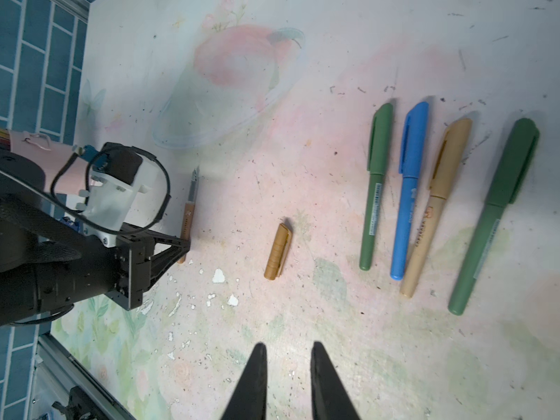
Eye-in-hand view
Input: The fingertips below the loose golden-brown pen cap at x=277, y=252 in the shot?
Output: yes
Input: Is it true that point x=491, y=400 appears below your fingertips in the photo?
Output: yes
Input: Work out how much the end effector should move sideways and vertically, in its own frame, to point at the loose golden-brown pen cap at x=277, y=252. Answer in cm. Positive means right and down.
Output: -0.7, 5.7
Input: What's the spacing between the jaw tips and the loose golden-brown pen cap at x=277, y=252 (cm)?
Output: 16.0
